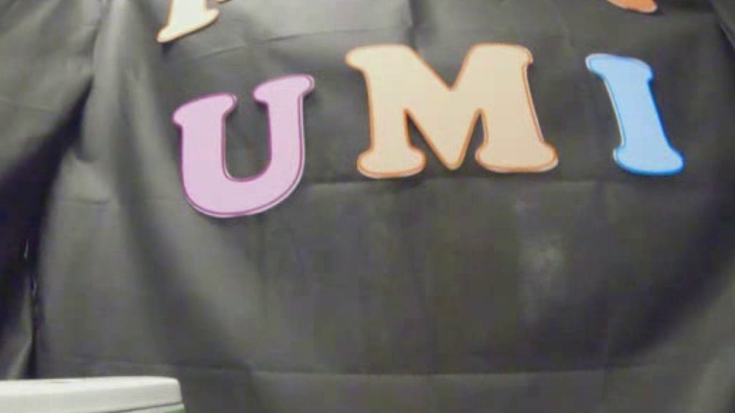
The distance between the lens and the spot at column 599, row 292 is 71.9 cm.
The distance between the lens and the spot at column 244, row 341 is 74.9 cm.
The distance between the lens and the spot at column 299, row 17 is 94.5 cm.
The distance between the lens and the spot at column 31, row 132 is 79.8 cm.
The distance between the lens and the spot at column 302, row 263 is 78.7 cm.
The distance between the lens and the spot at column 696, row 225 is 73.4 cm.
